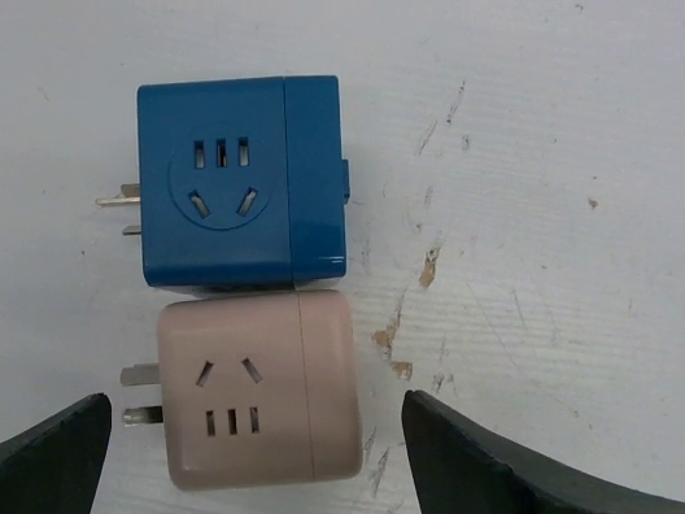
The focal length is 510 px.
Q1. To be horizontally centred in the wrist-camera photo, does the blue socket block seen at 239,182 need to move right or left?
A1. Right.

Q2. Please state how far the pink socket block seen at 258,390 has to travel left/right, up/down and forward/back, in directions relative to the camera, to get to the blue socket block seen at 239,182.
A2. Left 0.5 centimeters, then up 5.8 centimeters, then back 0.1 centimeters.

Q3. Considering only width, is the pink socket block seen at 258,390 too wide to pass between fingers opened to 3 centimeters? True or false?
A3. True.

